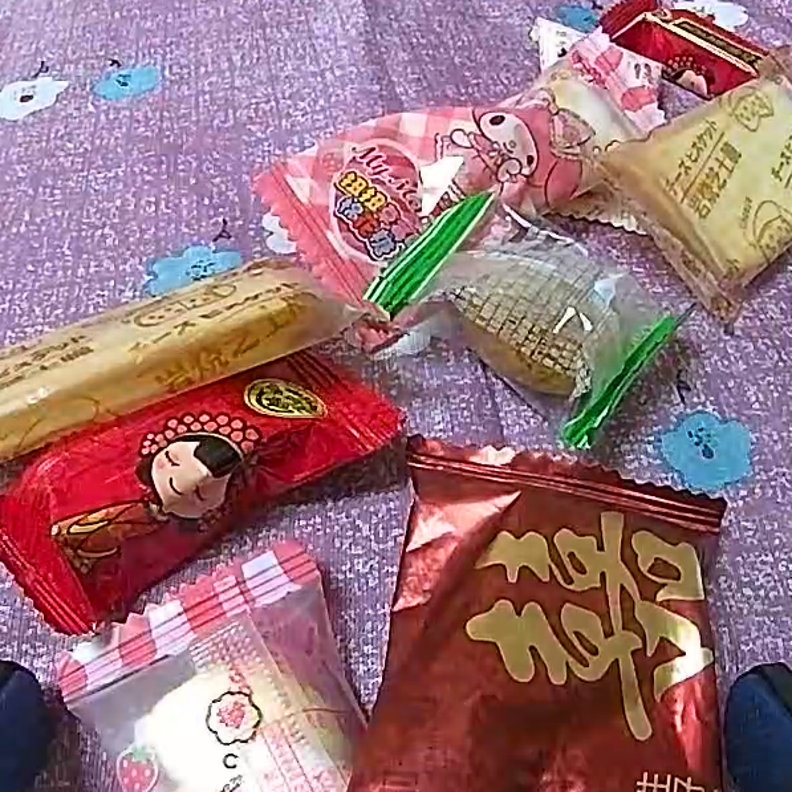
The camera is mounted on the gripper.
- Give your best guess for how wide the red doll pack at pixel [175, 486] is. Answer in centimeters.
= 2
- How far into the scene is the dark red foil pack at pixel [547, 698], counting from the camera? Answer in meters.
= 0.09
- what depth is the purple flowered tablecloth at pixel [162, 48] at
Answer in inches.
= 9
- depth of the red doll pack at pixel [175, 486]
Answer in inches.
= 5
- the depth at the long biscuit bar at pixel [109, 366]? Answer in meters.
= 0.12
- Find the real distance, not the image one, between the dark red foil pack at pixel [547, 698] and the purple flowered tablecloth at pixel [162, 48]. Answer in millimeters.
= 218
